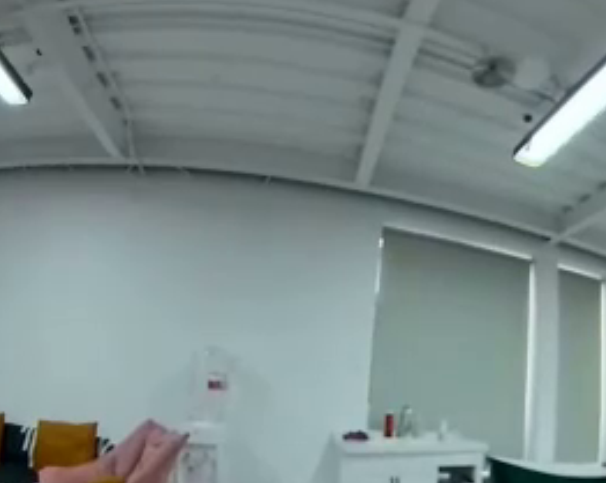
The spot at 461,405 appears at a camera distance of 2.26 m.
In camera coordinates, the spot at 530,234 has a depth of 2.86 m.
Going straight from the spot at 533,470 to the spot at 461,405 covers 0.80 m.
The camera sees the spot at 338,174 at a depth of 2.75 m.
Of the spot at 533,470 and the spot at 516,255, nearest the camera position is the spot at 533,470.
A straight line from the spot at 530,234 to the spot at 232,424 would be 2.97 m long.
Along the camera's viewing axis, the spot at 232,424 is 2.15 m out.
